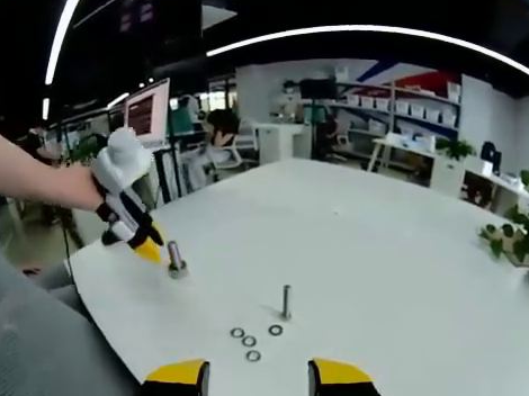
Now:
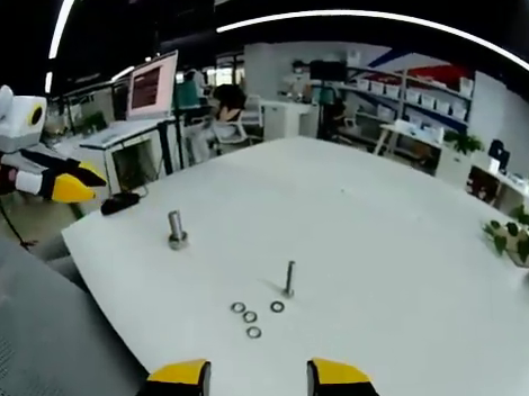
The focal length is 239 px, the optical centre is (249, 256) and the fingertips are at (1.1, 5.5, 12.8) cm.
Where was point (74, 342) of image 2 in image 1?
[79, 369]
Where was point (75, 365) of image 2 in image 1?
[81, 390]
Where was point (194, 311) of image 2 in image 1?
[194, 337]
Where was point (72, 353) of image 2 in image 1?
[77, 379]
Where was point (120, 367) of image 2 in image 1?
[125, 392]
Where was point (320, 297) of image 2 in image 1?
[317, 318]
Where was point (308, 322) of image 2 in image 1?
[307, 342]
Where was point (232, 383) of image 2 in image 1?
out of view
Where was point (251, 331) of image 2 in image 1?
[251, 355]
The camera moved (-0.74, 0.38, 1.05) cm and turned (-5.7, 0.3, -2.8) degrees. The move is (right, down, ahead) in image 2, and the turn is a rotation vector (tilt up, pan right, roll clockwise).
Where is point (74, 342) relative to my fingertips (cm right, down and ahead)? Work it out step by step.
In image 1: (79, 369)
Lens distortion: too large to triangulate
Depth ≈ 23.2 cm
Right of the camera ≈ -22.6 cm
Down from the camera ≈ 11.2 cm
From the fingertips = (right, down, depth) - fingertips = (-22.6, 11.2, 23.2) - (1.1, 5.5, 12.8) = (-23.7, 5.7, 10.4) cm
Would the fingertips close on that exact spot? no
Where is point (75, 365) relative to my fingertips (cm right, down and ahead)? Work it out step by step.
In image 1: (81, 390)
Lens distortion: too large to triangulate
Depth ≈ 20.9 cm
Right of the camera ≈ -21.0 cm
Down from the camera ≈ 13.2 cm
From the fingertips = (right, down, depth) - fingertips = (-21.0, 13.2, 20.9) - (1.1, 5.5, 12.8) = (-22.1, 7.7, 8.1) cm
Would the fingertips close on that exact spot? no
